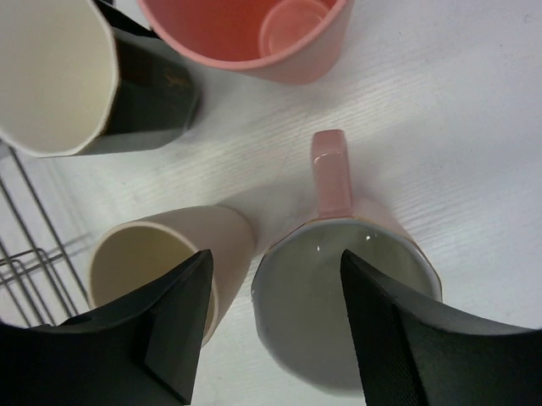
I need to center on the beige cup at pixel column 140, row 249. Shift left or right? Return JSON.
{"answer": "left"}

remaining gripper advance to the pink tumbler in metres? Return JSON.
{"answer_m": 0.03}

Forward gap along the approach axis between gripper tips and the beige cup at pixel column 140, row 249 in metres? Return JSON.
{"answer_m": 0.03}

